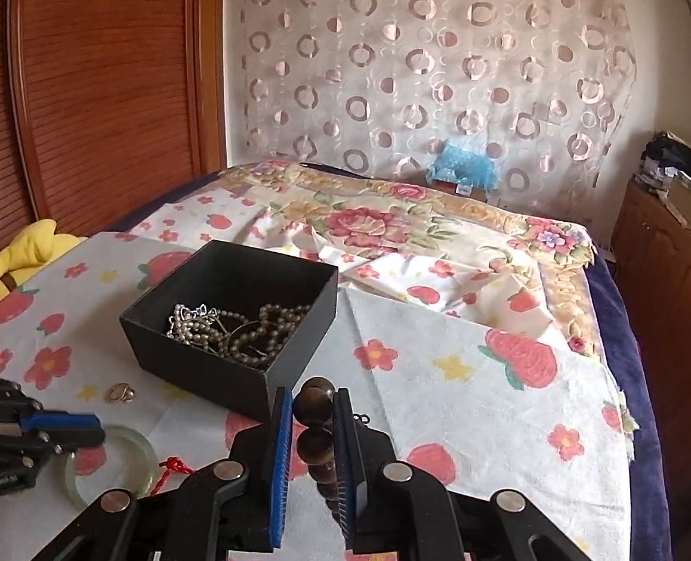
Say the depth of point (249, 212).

About 112.1 centimetres.

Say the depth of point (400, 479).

About 7.3 centimetres.

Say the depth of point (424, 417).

About 25.0 centimetres.

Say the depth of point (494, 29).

About 147.1 centimetres.

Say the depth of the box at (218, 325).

About 30.9 centimetres.

